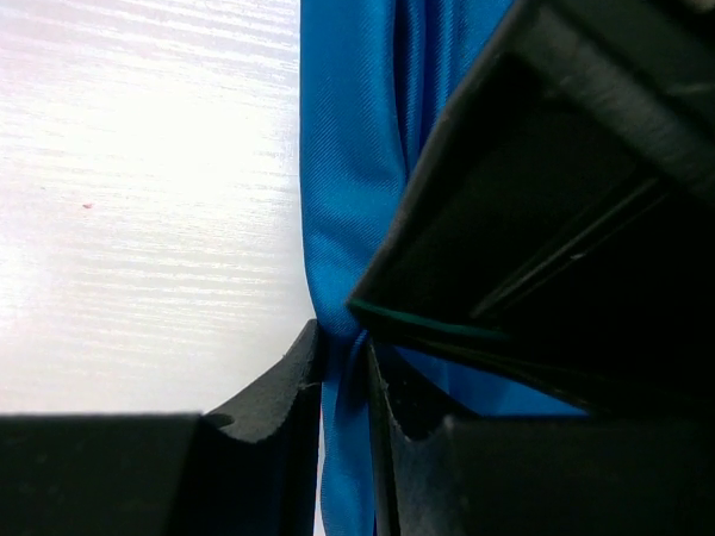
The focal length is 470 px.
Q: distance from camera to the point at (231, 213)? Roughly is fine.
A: 14 cm.
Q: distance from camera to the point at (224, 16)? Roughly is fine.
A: 12 cm.
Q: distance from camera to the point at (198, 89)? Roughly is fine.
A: 12 cm.
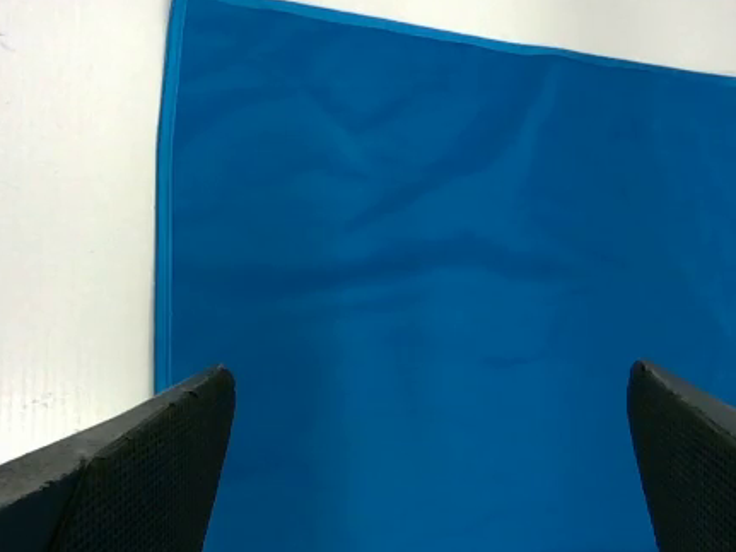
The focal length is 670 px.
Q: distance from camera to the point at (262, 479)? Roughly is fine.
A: 37 cm.
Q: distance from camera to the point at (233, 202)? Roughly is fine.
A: 40 cm.
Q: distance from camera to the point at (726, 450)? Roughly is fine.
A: 9 cm.
